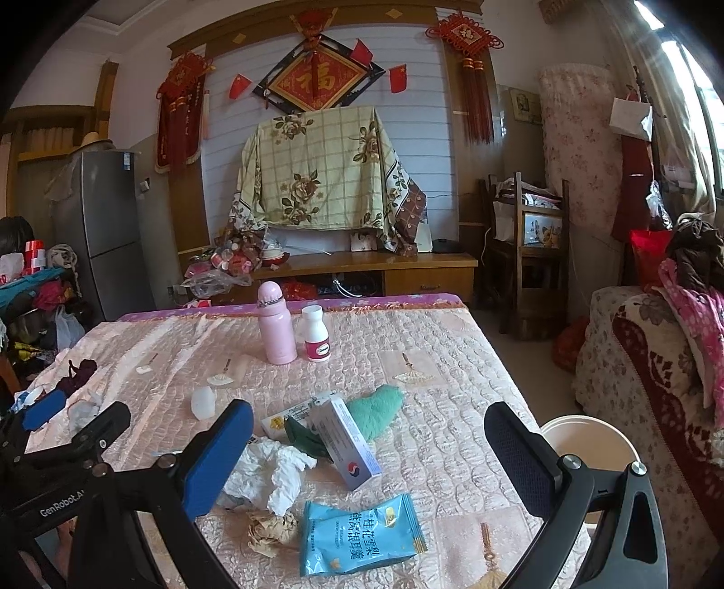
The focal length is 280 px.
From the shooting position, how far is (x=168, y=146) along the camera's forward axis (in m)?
1.399

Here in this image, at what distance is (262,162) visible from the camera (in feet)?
4.788

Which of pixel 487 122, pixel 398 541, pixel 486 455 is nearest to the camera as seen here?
pixel 398 541

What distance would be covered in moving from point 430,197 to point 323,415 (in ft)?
5.536

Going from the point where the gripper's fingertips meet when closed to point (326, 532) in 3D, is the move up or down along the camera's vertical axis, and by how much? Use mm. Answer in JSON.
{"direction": "down", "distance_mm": 166}

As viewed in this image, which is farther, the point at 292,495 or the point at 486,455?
the point at 486,455

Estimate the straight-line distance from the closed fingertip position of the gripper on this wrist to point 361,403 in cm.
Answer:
25.0

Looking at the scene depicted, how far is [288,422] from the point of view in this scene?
30.5cm

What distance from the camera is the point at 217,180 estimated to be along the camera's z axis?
159.5cm

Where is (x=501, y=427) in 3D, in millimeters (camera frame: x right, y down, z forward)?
(49, 39, 87)

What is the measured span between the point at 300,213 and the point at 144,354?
1282 millimetres

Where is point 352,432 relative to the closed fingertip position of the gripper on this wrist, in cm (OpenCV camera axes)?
(-1.7, 9.6, 17.7)

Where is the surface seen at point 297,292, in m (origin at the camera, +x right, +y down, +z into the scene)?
(-0.405, -0.160, 1.616)

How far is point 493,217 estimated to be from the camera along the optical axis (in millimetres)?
1566

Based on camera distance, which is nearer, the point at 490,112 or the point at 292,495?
the point at 292,495

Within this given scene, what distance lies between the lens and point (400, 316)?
740mm

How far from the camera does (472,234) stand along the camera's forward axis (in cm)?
171.7

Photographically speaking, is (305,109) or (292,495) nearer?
(292,495)

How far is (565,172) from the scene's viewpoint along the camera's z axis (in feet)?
3.847

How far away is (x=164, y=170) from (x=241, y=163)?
0.806 metres

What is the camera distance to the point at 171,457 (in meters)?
0.062

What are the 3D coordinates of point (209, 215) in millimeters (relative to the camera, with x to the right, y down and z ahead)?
(-1140, -757, 1696)

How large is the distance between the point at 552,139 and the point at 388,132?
1.070 metres

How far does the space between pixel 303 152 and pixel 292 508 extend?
1.728 meters

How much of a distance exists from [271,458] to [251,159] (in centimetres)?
173.0

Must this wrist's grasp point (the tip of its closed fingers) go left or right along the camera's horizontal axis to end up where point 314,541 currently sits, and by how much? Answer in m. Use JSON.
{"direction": "left", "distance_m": 0.049}

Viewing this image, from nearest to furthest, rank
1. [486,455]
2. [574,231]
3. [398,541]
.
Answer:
[398,541], [486,455], [574,231]
